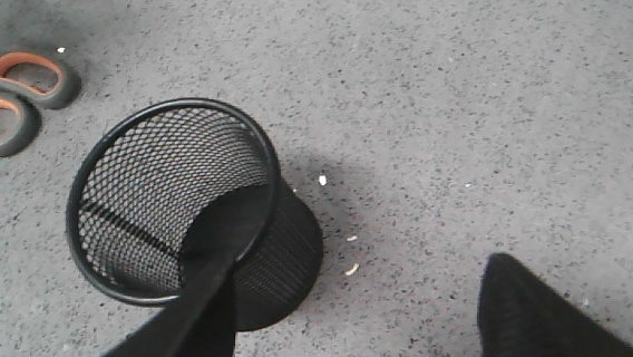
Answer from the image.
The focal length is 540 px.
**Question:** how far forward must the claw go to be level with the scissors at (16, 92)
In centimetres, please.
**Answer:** 27 cm

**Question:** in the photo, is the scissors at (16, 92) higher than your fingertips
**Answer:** yes

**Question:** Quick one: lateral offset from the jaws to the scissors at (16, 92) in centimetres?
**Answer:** 23 cm to the left

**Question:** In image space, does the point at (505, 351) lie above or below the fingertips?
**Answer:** below

